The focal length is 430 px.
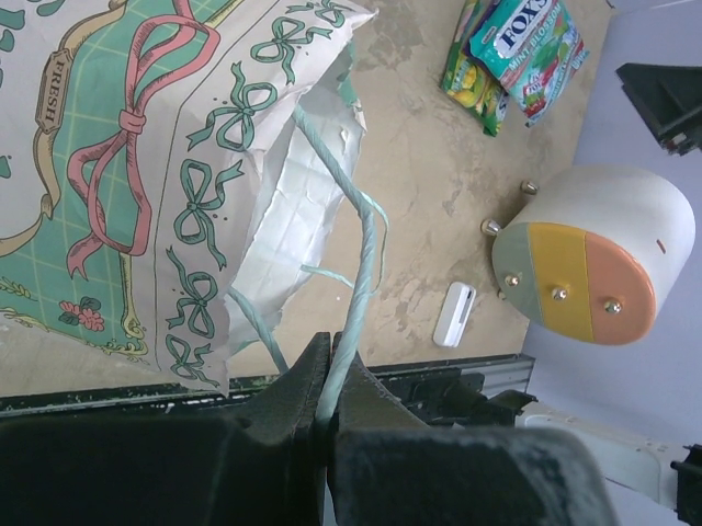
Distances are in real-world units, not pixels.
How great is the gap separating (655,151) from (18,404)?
3.294 ft

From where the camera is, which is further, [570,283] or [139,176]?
[570,283]

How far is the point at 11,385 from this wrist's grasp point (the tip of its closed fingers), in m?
0.338

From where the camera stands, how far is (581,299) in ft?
2.025

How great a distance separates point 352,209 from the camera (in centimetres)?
52.1

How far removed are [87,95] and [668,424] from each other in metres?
0.941

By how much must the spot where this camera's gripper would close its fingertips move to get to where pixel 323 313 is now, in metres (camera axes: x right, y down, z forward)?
(-0.033, 0.034, 0.383)

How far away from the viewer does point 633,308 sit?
0.567 m

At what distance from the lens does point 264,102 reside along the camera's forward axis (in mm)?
110

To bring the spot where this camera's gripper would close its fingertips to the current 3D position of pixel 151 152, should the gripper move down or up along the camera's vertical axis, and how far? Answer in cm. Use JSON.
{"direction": "up", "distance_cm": 5.6}

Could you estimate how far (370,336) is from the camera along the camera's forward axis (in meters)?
0.594

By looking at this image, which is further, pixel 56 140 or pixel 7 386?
pixel 7 386

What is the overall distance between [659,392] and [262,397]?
89.4 cm

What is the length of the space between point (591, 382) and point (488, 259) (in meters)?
0.355

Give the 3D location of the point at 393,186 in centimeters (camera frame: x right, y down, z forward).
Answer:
(4.8, -10.4, 55.6)

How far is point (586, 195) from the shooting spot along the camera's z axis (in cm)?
60.2

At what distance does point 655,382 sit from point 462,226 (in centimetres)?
47.2

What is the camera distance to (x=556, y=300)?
65.5cm

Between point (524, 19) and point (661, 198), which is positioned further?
point (661, 198)

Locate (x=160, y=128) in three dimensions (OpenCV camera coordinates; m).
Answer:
(-0.052, -0.037, 0.113)

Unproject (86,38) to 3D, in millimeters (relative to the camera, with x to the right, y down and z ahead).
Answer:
(-73, -62, 114)

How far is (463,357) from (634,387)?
13.08 inches

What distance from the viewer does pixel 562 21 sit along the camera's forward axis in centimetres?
53.9

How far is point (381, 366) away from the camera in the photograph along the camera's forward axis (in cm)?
62.5

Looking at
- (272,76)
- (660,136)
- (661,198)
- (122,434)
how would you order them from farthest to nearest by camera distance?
(661,198)
(660,136)
(272,76)
(122,434)

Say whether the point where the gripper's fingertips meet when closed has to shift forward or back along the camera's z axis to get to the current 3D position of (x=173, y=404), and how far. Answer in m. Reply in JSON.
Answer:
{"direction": "forward", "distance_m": 0.282}

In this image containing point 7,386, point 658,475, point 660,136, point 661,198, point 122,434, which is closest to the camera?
point 122,434
